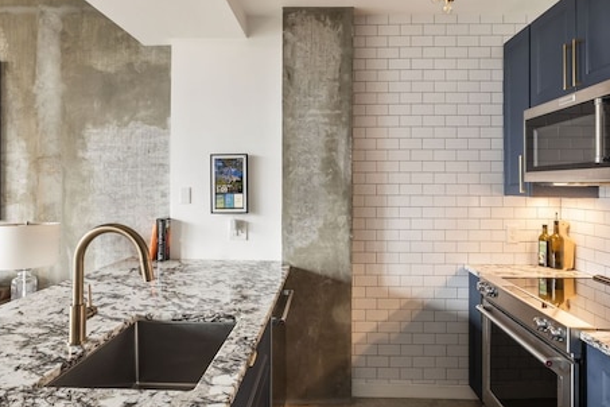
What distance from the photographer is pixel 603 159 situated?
153 centimetres

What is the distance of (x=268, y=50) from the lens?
262cm

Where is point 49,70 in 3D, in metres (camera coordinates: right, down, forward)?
(-1.78, -0.93, 2.81)

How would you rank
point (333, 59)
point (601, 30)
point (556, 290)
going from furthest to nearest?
point (333, 59), point (556, 290), point (601, 30)

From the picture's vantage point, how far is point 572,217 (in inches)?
97.6

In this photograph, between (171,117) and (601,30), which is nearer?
(601,30)

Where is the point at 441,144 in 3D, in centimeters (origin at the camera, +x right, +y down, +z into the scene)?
(93, -40, 265)

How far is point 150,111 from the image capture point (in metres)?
2.76

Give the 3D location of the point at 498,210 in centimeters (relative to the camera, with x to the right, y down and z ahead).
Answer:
(131, 5, 262)

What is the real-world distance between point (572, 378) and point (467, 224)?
1.30 m

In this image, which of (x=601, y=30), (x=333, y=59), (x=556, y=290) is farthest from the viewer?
(x=333, y=59)

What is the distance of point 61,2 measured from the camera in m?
2.78

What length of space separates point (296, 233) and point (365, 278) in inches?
22.8

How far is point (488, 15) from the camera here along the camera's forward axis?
2.59 m

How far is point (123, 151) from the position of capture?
2793 millimetres

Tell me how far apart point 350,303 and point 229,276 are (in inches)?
33.8

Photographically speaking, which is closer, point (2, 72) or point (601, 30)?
point (601, 30)

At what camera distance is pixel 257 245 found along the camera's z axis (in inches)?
105

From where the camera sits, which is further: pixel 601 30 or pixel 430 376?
pixel 430 376

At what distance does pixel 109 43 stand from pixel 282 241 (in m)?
1.82

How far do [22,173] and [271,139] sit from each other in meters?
1.80

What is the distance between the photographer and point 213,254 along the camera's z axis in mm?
2707

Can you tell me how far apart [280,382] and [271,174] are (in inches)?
49.2
